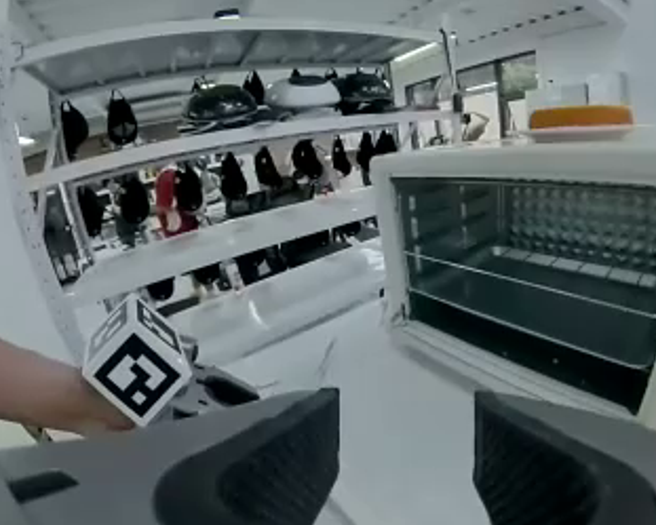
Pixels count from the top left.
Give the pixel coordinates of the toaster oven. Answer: [597, 264]
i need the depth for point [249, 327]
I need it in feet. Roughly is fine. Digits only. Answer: 5
